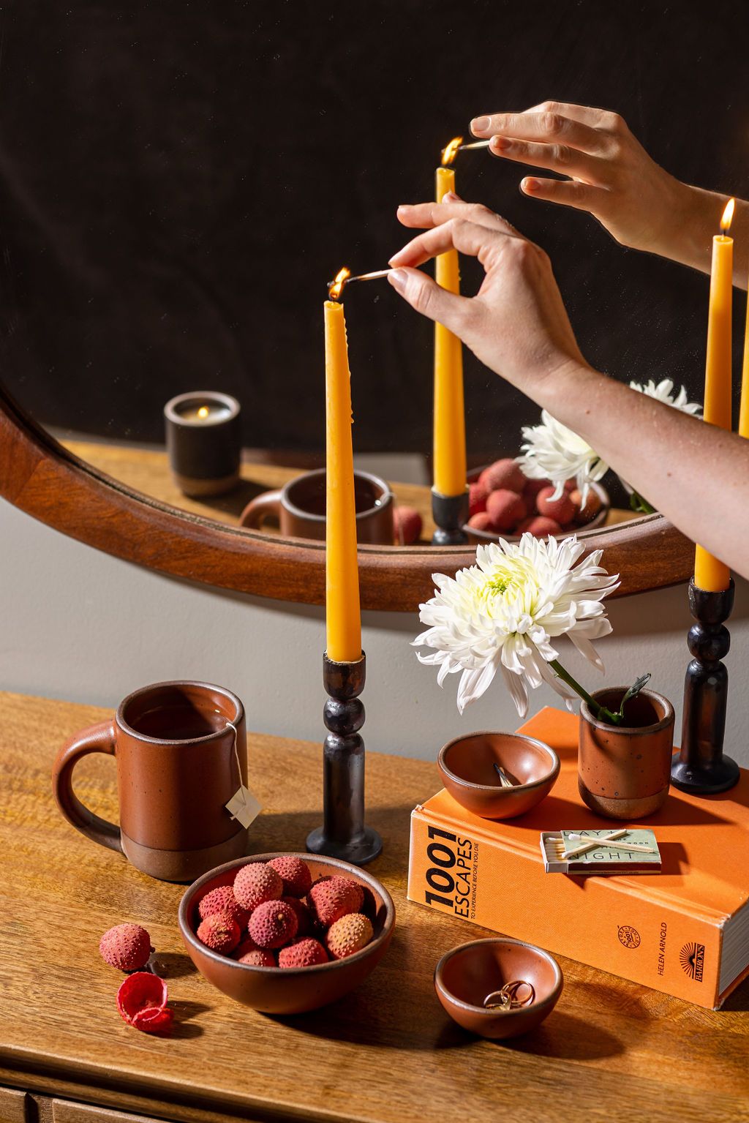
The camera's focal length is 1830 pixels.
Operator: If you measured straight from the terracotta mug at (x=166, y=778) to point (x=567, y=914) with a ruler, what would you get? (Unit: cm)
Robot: 27.6 centimeters.
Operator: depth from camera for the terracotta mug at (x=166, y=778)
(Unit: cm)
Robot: 120.4 centimeters.
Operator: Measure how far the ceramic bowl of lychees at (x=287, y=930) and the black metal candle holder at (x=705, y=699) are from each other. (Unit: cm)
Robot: 32.6 centimeters.
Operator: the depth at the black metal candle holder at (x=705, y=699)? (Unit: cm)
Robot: 122.2 centimeters.
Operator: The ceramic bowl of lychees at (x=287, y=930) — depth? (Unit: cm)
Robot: 110.5 centimeters.
